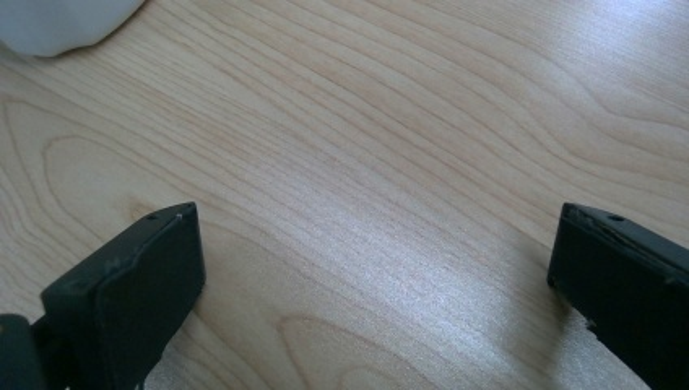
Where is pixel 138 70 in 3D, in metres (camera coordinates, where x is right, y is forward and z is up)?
(-0.076, 0.131, 0.046)

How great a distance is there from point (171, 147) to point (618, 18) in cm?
18.0

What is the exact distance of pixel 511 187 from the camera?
10.9 centimetres

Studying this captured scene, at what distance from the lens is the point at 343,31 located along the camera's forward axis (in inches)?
5.51

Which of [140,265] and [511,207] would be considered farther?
[511,207]

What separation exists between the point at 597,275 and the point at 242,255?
85 millimetres

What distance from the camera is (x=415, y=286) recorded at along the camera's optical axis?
0.315 feet

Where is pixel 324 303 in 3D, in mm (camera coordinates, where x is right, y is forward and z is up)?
(-5, 94, -29)

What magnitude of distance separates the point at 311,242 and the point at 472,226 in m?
0.047

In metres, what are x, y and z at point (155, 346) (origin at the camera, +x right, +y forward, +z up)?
(-0.035, 0.066, -0.029)

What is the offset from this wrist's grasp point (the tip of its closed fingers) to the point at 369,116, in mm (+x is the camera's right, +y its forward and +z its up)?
(0, 9, 33)

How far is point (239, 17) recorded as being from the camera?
0.472 feet

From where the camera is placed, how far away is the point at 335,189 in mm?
109

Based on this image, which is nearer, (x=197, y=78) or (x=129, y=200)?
(x=129, y=200)

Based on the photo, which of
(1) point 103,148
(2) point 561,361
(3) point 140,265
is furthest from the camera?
(1) point 103,148

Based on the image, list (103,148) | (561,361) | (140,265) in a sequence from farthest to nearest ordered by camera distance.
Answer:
(103,148) → (561,361) → (140,265)

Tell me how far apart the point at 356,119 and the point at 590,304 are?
0.083 metres

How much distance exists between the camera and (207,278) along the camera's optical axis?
0.318ft

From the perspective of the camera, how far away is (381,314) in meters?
0.093

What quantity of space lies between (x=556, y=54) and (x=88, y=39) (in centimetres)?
17.9

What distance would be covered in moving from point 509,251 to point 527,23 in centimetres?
9.9

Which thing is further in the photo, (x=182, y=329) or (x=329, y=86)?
(x=329, y=86)

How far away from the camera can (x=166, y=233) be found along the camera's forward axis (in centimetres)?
6.9

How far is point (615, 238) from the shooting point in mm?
67

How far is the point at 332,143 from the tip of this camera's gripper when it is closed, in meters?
0.027

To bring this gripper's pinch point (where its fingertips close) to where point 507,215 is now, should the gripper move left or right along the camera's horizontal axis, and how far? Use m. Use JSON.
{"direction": "right", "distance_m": 0.040}

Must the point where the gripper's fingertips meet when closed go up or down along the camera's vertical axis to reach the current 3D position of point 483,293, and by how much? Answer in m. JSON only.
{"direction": "down", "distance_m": 0.020}
